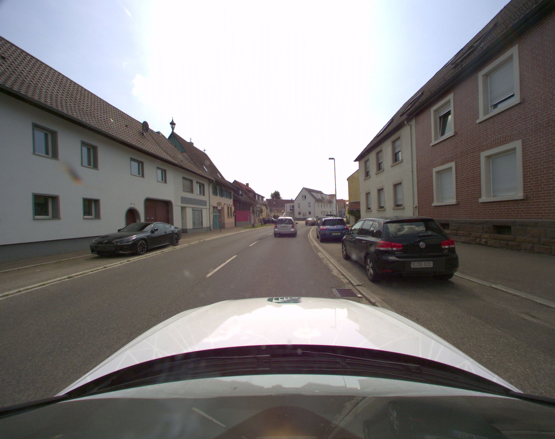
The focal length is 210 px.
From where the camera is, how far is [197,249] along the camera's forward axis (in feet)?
34.6

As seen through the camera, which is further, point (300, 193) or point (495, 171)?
point (300, 193)

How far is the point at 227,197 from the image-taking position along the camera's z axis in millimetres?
30805

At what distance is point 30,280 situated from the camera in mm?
5335

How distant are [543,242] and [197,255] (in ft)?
37.8

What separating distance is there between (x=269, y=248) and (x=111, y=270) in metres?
6.04

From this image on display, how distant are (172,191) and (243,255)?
40.2 feet

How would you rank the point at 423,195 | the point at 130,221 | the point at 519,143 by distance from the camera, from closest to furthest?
the point at 519,143 → the point at 423,195 → the point at 130,221

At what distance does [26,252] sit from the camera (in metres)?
8.00

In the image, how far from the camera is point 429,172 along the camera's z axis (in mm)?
10647

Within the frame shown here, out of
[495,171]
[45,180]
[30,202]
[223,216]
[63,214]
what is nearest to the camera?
[495,171]

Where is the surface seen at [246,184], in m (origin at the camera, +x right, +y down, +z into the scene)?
(-9.25, -8.69, 54.82)

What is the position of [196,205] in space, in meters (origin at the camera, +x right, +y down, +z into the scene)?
(-8.71, -1.28, 21.26)

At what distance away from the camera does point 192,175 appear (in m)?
20.7

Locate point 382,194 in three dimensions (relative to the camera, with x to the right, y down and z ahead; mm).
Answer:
(7940, -1871, 16285)

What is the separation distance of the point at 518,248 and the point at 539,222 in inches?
41.3

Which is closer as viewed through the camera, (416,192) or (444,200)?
(444,200)

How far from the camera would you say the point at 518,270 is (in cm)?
473

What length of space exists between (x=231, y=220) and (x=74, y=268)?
2506cm

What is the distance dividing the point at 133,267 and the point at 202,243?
5.97m

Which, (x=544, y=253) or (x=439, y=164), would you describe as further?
(x=439, y=164)

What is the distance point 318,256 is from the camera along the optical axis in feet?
26.7

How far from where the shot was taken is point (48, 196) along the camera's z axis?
877cm
